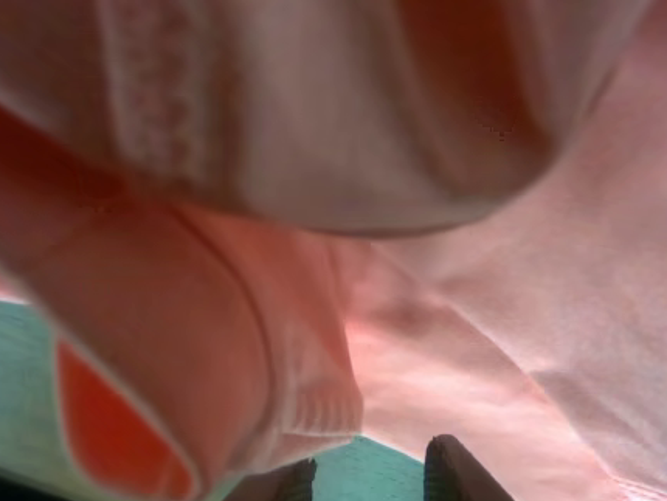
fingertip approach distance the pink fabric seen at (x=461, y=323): 0.5 inches
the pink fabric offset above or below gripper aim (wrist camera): 0.9 inches up
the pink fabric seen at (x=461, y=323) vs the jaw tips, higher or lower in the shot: higher
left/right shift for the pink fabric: 0.7 inches right
